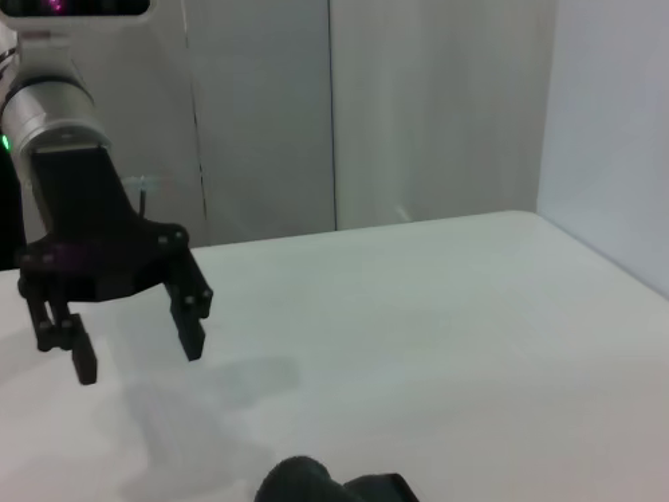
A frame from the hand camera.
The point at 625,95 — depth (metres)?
0.726
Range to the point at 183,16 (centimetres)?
185.1
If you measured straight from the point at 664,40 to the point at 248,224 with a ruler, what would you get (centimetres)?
152.5
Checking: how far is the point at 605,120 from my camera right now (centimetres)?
75.9
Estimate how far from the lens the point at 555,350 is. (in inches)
24.9
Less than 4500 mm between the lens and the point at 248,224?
Yes
